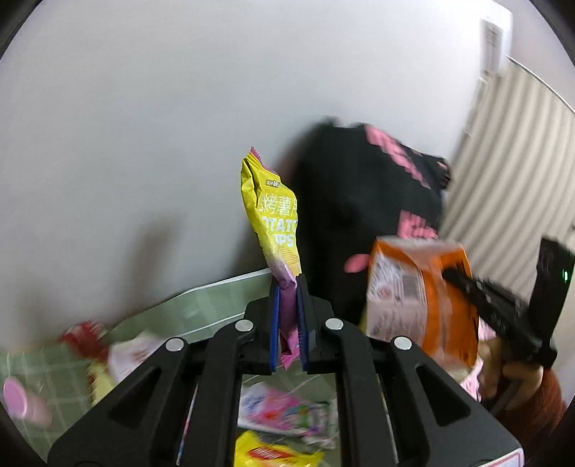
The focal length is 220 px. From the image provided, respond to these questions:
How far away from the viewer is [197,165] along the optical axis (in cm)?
18.7

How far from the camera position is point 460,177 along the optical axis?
145.9 centimetres

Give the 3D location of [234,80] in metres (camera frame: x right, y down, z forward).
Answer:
(-0.044, -0.130, 0.152)

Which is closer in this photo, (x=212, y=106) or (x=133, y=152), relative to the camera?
(x=133, y=152)

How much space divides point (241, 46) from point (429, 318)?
292mm

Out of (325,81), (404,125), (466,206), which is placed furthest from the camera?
(466,206)

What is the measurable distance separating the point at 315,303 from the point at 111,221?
185mm

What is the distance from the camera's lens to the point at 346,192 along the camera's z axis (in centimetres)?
25.3

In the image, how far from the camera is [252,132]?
0.20 m

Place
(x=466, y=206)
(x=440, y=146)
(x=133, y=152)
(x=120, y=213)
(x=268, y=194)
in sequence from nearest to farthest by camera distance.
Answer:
1. (x=268, y=194)
2. (x=133, y=152)
3. (x=120, y=213)
4. (x=440, y=146)
5. (x=466, y=206)

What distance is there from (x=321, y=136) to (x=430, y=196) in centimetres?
36.3

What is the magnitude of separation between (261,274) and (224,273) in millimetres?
59

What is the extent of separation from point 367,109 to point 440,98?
19.04 inches

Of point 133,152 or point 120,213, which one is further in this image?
point 120,213

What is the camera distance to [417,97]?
0.38 meters

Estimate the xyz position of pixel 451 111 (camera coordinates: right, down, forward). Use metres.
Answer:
(0.749, -0.549, 0.685)

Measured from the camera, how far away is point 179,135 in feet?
0.51

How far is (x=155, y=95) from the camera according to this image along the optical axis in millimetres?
118

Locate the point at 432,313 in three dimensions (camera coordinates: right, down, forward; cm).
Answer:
(13.9, 7.6, 16.9)

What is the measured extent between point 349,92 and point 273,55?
136mm

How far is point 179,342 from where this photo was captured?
67 millimetres

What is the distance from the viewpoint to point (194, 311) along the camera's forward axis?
24.6cm

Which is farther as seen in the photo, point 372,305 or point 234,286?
point 234,286
